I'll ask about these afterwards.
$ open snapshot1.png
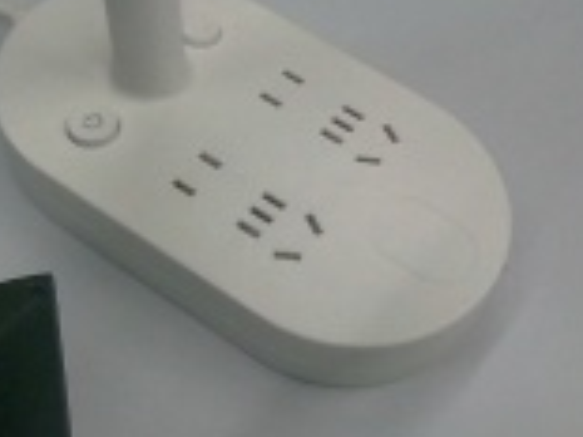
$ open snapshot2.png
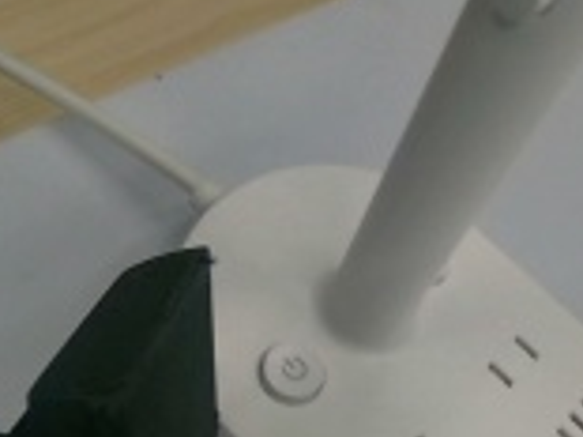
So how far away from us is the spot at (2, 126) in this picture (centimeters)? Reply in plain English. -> Roughly 29.0 centimeters.
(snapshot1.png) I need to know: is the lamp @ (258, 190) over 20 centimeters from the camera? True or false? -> True.
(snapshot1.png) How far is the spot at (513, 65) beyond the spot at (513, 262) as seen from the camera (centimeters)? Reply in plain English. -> by 5.1 centimeters
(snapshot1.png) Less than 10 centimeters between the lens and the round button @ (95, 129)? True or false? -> False.
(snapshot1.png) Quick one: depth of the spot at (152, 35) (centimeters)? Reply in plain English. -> 24.6 centimeters from the camera.
